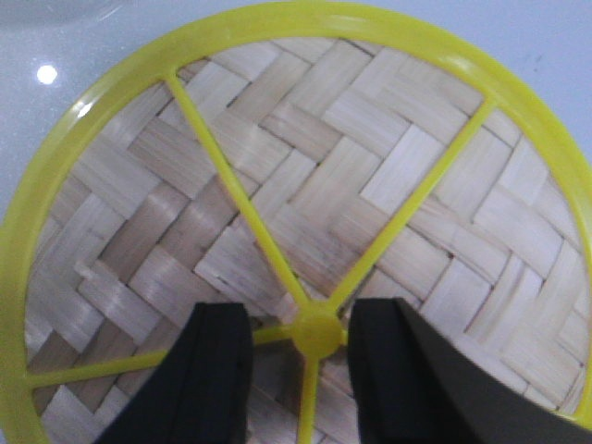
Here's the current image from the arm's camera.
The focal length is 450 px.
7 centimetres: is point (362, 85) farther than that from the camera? yes
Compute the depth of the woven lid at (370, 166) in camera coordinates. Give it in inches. It's about 5.7 inches away.
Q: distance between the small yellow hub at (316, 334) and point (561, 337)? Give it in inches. 3.4 inches or so.
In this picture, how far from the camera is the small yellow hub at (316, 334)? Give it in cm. Estimated at 13.2 centimetres.
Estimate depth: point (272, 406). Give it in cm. Close to 13.6 centimetres.
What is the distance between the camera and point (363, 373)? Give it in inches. The camera is 4.0 inches from point (363, 373).
